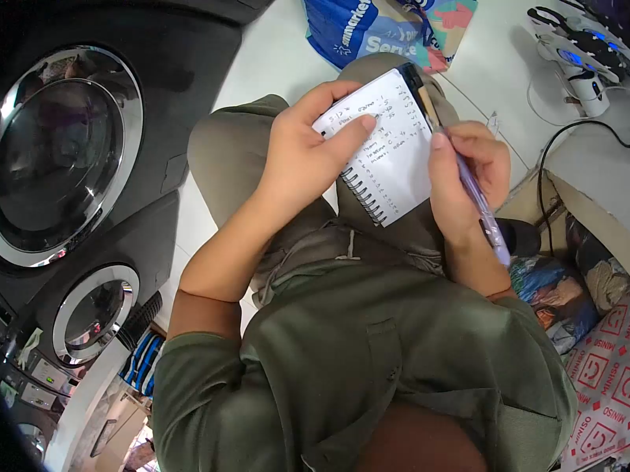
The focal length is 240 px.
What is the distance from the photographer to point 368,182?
0.216 meters

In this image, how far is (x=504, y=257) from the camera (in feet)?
0.482

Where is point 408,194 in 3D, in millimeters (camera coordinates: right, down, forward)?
(92, -42, 227)

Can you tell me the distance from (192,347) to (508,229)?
28.66 inches

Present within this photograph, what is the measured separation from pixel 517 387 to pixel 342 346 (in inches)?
6.23

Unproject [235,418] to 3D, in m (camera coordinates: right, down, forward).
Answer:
(-0.064, 0.133, 0.134)

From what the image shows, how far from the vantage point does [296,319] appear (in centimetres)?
20.7

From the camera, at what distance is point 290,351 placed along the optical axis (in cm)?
18.2

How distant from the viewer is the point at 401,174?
0.214 metres

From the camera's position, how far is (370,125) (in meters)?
0.177

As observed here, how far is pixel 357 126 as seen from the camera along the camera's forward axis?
17.3cm

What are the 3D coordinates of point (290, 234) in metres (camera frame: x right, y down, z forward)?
(-0.038, -0.003, 0.368)

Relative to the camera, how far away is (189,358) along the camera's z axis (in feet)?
0.593

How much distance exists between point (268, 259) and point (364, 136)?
0.821 ft

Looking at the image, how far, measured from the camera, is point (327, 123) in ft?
0.578
